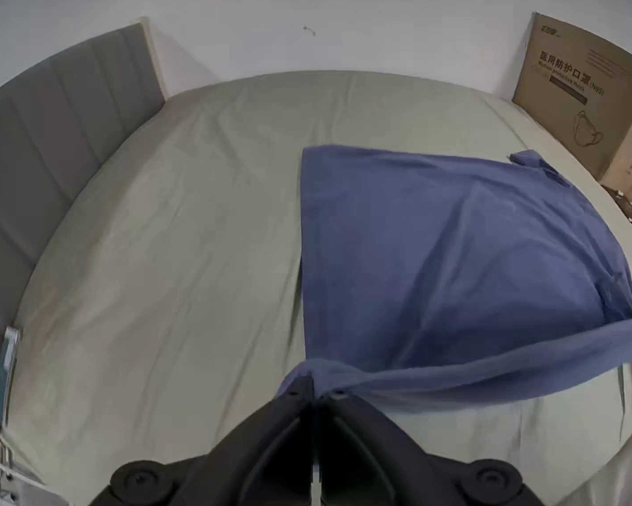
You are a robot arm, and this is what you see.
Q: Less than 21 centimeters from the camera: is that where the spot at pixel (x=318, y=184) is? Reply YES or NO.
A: NO.
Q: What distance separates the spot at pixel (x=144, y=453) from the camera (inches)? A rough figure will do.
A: 6 inches.
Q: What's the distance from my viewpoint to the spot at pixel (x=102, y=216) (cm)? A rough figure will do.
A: 34 centimeters.
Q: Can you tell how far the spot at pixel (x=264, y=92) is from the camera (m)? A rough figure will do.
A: 0.63 meters.
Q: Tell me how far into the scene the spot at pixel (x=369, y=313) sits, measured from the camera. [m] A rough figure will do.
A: 0.23 meters.
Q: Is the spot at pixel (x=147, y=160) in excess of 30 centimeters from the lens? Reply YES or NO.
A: YES.
